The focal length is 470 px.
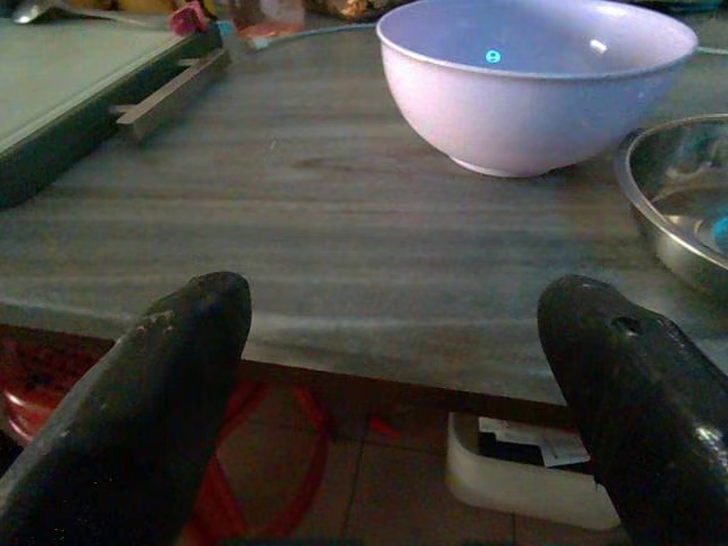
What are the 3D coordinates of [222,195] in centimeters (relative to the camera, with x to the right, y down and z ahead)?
(-6.8, -3.7, 22.1)

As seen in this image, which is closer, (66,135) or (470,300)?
(470,300)

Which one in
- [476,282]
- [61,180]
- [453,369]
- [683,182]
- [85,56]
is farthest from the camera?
[85,56]

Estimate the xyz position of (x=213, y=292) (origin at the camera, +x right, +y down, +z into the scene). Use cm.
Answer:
(-2.7, 0.4, 8.3)

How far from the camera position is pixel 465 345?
15.1 centimetres

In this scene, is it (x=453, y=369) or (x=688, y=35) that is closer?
(x=453, y=369)

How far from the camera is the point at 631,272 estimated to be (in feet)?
0.56

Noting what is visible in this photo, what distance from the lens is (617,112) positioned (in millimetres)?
172

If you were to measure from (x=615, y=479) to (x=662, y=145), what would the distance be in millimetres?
177

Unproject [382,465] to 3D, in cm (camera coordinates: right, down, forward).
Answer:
(3.2, 34.9, 83.7)

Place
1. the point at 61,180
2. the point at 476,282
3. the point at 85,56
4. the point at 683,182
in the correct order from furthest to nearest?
the point at 85,56, the point at 61,180, the point at 683,182, the point at 476,282

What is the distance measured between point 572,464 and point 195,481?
0.67 m

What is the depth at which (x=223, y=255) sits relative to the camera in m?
0.19

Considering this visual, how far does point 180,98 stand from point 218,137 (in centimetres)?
5.7

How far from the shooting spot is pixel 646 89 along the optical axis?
6.53 inches

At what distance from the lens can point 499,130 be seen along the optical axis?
0.602 feet

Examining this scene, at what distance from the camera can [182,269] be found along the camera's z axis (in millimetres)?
183

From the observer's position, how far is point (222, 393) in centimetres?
8.5

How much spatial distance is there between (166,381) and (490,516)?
0.85 m

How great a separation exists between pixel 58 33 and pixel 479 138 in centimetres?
37.7

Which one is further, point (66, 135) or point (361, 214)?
point (66, 135)

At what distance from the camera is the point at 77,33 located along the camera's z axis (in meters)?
0.38

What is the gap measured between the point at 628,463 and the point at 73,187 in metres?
0.26
